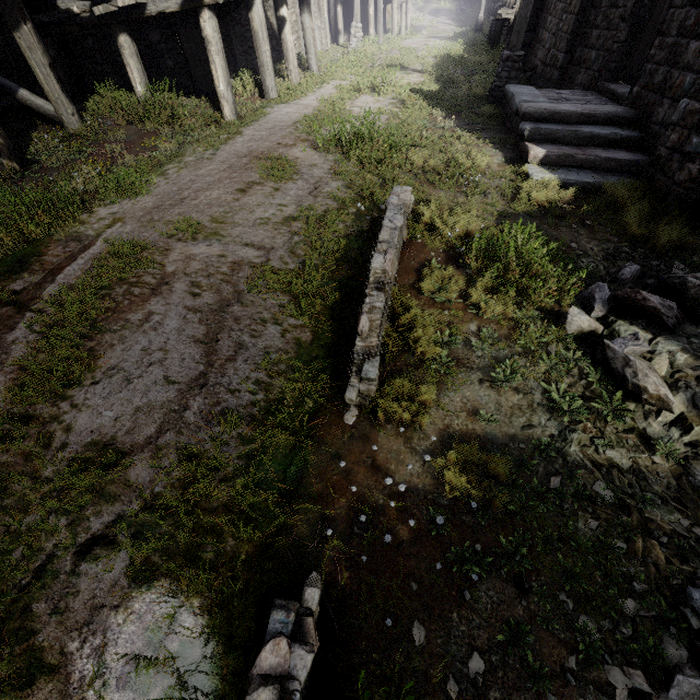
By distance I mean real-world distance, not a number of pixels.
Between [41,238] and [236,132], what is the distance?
15.6 ft

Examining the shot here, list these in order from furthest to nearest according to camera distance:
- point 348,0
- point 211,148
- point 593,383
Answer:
point 348,0 → point 211,148 → point 593,383

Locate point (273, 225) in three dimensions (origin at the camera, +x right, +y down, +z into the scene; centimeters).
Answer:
(-117, -191, 538)

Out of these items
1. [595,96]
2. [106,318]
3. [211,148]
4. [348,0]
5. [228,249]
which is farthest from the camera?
[348,0]

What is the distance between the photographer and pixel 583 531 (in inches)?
110

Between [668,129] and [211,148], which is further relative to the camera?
[211,148]

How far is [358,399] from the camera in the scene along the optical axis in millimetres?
3381

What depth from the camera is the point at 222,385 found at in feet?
11.2

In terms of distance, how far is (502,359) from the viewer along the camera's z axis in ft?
12.8

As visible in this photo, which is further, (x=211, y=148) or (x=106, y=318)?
(x=211, y=148)

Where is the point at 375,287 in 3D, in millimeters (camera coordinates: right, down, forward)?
(256, -625, 3480)

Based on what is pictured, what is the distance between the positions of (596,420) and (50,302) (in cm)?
615

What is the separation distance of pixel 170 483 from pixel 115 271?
3.27 metres

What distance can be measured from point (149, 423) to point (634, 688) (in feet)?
13.2

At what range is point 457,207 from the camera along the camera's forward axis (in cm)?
571

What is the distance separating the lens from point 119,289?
4418 mm

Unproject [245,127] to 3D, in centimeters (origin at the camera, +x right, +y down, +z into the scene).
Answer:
(-249, -530, 833)

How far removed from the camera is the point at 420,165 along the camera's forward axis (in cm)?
731

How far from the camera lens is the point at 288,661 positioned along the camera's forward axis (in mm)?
1843

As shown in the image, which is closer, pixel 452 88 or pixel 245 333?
pixel 245 333

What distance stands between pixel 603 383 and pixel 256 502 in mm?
3576

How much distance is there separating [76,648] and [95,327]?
3017 millimetres

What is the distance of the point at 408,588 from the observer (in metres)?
2.56
